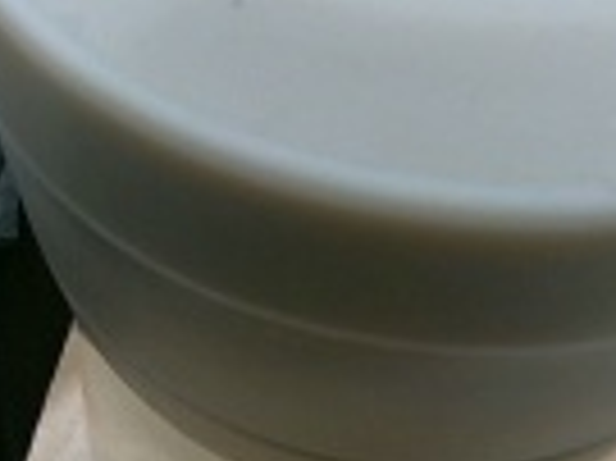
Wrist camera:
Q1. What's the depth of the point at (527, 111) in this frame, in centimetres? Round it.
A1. 5 centimetres.

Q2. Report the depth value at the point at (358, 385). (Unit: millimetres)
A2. 64 millimetres.

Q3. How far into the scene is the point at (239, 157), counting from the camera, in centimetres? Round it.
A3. 5 centimetres.

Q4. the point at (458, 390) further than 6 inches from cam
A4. Nope.

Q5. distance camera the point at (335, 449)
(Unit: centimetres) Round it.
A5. 7 centimetres.

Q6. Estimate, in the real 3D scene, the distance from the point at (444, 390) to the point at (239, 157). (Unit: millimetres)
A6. 22 millimetres.

